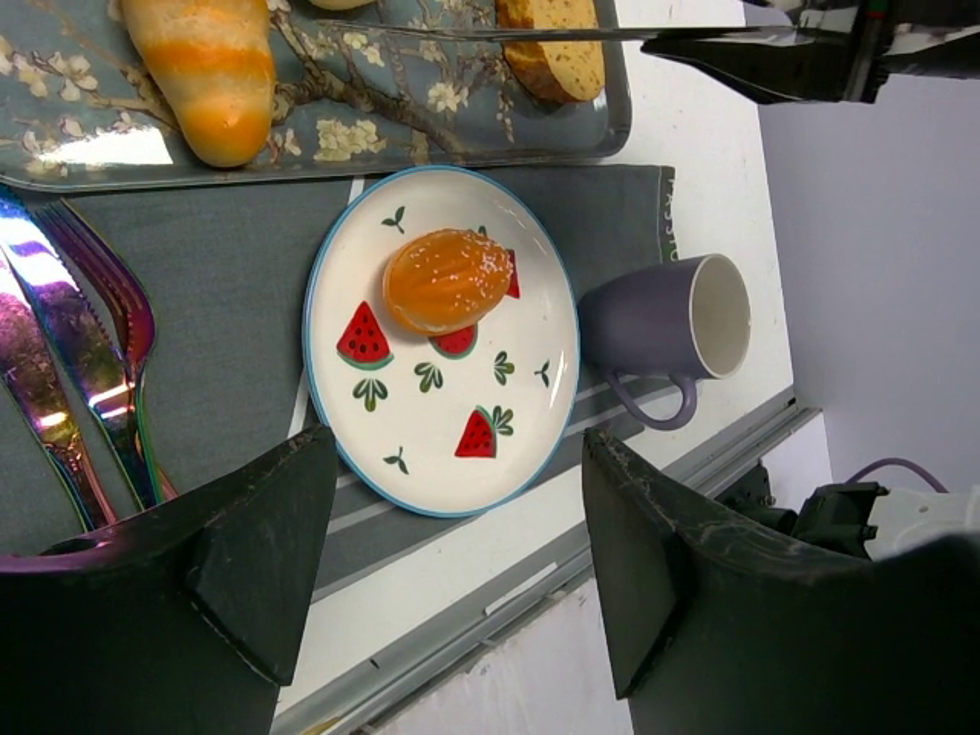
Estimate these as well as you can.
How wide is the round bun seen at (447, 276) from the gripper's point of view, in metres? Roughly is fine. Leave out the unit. 0.07
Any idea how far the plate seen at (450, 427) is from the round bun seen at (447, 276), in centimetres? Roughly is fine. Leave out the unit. 10
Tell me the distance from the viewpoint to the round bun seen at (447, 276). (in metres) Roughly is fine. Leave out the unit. 0.32
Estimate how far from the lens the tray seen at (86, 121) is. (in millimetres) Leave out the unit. 247
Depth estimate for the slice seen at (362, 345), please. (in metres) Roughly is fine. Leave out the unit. 0.33
